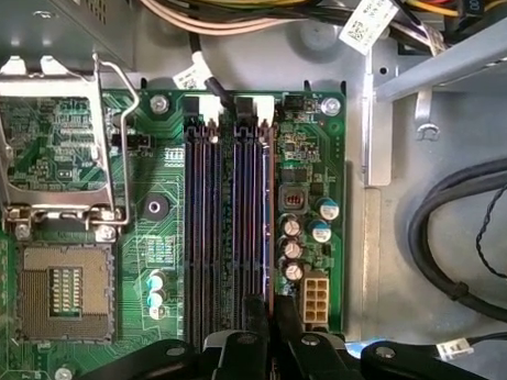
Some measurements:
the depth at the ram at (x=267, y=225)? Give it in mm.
172 millimetres.

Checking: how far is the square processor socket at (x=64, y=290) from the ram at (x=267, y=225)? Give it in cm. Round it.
9 centimetres.

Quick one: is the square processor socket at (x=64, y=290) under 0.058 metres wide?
Yep.

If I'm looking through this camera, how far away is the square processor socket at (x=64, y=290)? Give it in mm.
183 millimetres.

